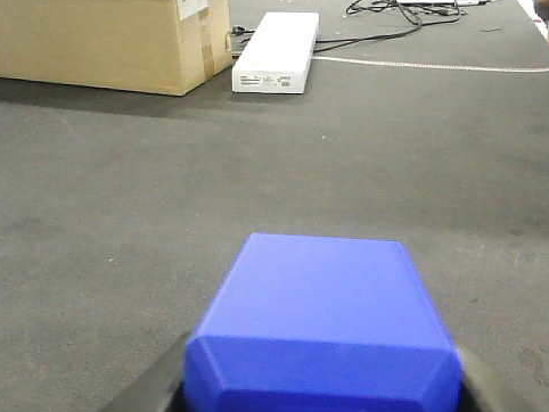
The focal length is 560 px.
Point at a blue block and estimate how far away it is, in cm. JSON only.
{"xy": [320, 352], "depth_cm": 9.1}
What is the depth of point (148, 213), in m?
0.69
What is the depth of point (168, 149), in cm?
85.3
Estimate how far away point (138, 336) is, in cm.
49.7
